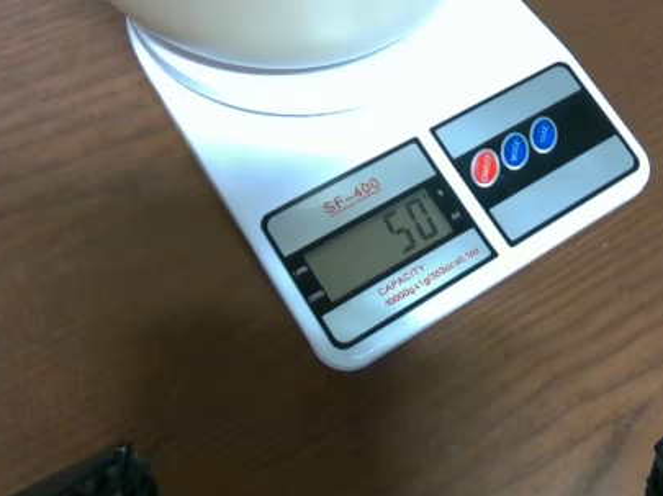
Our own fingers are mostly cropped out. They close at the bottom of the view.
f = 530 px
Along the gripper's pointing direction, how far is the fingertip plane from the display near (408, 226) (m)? 0.112 m
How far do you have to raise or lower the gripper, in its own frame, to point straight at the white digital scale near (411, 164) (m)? up: 0.029 m
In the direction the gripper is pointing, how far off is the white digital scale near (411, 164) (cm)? 12.8 cm
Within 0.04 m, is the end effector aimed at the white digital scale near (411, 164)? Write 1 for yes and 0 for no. 1
